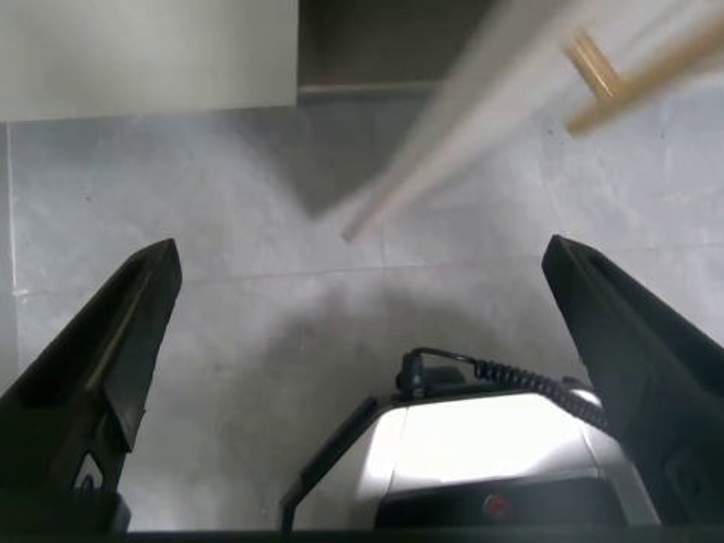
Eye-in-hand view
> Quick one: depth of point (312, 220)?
28.2 in
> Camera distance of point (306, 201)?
28.1 in
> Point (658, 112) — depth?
31.5 in
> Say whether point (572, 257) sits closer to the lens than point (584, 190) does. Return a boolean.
true
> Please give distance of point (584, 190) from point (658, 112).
6.8 in
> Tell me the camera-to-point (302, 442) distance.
27.8 in
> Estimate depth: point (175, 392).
26.9 in
